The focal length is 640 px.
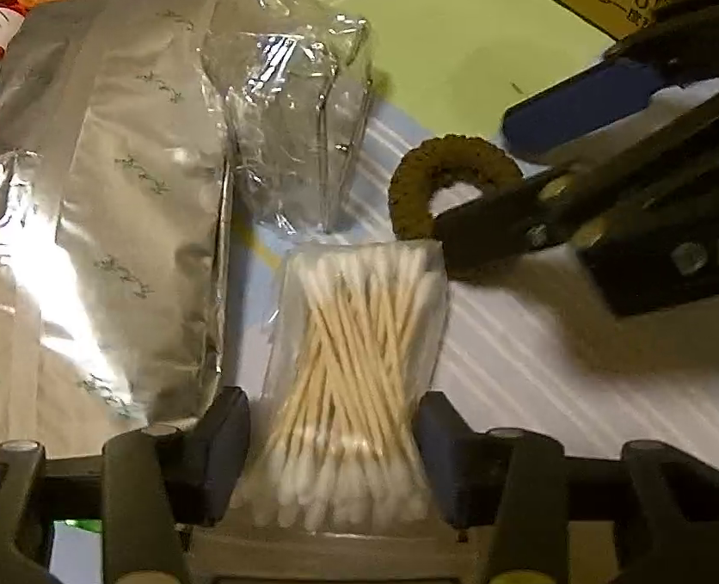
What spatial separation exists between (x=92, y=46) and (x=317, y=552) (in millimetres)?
154

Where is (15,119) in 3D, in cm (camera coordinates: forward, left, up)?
(15.9, 9.8, 4.8)

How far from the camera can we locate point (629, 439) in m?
0.173

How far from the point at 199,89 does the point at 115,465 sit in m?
0.116

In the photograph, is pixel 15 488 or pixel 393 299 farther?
pixel 393 299

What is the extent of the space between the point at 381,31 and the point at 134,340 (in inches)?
6.94

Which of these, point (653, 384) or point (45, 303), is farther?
point (653, 384)

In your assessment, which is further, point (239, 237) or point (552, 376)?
point (239, 237)

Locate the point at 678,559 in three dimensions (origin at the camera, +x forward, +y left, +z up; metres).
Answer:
(0.063, -0.037, -0.031)

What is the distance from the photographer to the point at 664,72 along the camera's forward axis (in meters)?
0.174

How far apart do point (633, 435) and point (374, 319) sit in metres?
0.085

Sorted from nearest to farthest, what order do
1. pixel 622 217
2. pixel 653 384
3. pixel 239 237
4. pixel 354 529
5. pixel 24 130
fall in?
pixel 622 217 < pixel 354 529 < pixel 24 130 < pixel 653 384 < pixel 239 237

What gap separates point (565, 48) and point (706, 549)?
23.6 cm

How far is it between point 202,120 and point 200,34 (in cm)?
3.1

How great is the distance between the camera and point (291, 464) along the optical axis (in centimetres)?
14.3

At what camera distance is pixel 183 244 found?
156 millimetres

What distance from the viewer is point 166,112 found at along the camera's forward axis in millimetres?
167

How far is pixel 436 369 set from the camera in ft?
0.600

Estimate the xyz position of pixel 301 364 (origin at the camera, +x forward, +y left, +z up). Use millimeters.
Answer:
(157, 14, -18)

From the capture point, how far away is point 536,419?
17.6 cm

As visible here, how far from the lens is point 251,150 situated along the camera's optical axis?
0.176 meters

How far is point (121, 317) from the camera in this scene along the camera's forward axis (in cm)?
14.6

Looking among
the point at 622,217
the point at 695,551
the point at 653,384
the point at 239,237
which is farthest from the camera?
the point at 239,237
